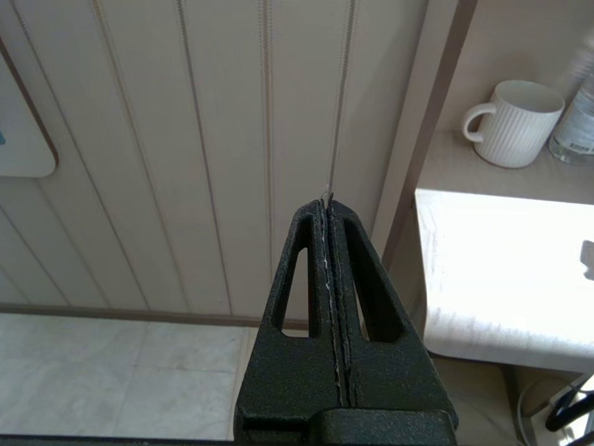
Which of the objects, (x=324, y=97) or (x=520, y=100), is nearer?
(x=520, y=100)

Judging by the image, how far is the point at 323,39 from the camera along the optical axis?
0.55 metres

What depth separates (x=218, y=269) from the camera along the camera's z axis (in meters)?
0.93

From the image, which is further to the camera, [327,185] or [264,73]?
[327,185]

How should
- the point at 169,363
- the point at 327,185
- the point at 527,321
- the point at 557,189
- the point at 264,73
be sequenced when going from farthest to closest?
the point at 169,363 > the point at 327,185 > the point at 264,73 > the point at 557,189 > the point at 527,321

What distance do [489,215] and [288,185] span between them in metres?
0.36

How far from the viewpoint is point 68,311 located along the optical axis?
1.07m

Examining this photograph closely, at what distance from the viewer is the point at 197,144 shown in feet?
2.23

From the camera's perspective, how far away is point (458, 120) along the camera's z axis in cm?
59.2

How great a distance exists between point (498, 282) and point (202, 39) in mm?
488

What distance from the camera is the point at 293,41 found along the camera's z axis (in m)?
0.55

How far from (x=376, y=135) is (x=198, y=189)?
34.1cm

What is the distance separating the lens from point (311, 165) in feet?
2.31

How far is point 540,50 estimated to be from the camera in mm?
514

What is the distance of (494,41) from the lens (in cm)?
51.0

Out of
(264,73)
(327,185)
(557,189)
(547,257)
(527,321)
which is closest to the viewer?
(527,321)

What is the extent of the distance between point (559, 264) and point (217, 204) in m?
0.57

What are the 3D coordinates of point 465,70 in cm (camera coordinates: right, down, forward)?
(22.6, -20.5, 53.9)

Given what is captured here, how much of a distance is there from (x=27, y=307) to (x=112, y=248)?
41.9cm

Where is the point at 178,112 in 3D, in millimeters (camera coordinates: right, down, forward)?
(-191, -177, 637)

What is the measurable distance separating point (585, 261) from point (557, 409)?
0.66 meters

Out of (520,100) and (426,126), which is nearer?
(426,126)

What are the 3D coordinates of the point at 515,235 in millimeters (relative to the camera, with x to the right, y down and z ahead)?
(254, 14, 466)
